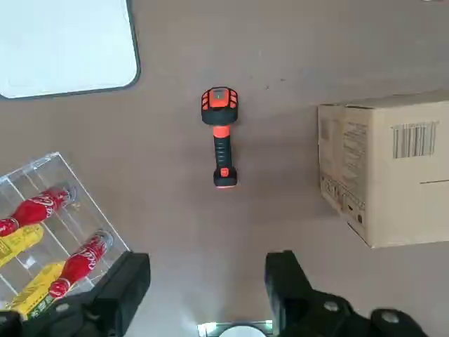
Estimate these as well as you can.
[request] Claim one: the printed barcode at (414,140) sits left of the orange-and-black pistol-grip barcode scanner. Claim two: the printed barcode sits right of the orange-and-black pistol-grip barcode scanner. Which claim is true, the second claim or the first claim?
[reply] the second claim
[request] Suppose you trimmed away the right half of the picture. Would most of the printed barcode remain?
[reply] no
